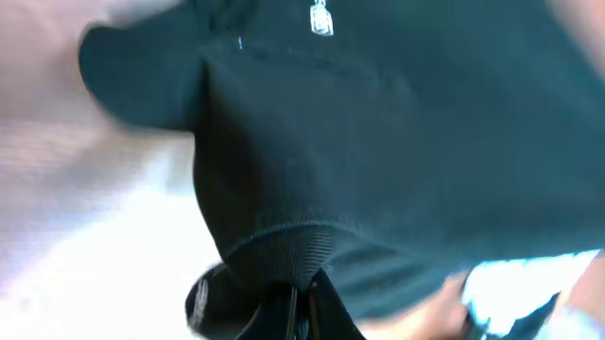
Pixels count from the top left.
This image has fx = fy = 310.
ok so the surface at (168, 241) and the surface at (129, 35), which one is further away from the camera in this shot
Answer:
surface at (168, 241)
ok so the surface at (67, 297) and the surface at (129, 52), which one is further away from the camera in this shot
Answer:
surface at (67, 297)
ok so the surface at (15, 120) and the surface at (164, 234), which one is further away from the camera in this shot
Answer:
surface at (164, 234)
